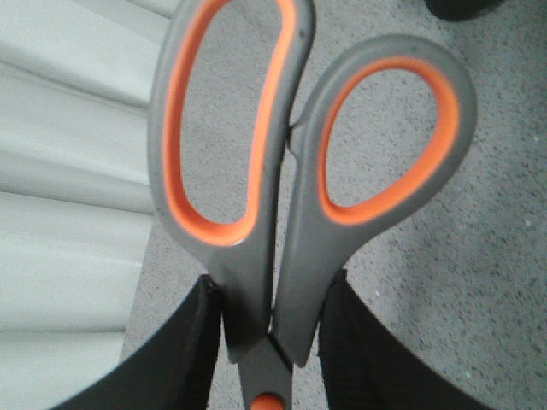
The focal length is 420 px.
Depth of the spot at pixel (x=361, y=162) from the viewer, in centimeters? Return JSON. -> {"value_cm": 38.1}
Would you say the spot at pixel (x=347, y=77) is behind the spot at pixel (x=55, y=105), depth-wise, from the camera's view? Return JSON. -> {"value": false}
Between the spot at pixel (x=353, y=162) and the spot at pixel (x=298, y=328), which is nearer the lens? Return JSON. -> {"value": "spot at pixel (x=298, y=328)"}
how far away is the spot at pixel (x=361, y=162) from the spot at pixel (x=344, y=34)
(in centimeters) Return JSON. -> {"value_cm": 14.7}
